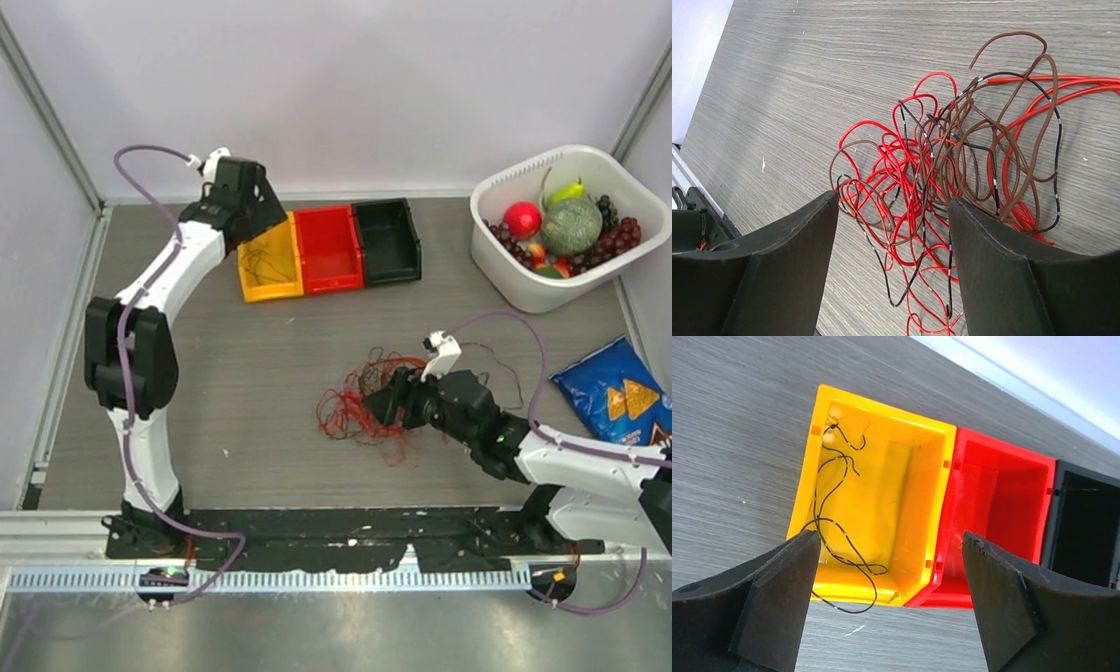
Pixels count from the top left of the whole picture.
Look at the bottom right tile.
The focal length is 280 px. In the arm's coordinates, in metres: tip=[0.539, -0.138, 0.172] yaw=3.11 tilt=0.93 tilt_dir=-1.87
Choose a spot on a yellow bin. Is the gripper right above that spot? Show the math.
Yellow bin: pixel (881, 412)
Going straight down, the gripper lands at: (843, 524)
Gap right in the picture ≈ 0.016 m
Gap up in the picture ≈ 0.094 m
Picture right, in the arm's axes = (cos(yaw), sin(yaw)) = (cos(3.11), sin(3.11)) = (-1.000, 0.032)
Picture up, in the arm's axes = (-sin(yaw), cos(yaw)) = (-0.032, -1.000)
Move = gap right × picture right + gap up × picture up = 0.016 × (-1.000, 0.032) + 0.094 × (-0.032, -1.000) = (-0.019, -0.093) m
Target = tip + move = (0.539, -0.138) + (-0.019, -0.093) = (0.520, -0.231) m
Length of the move = √((-0.019)² + (-0.093)²) = 0.095 m
Lined up (within 0.02 m)? 0.095 ≥ 0.02, so no
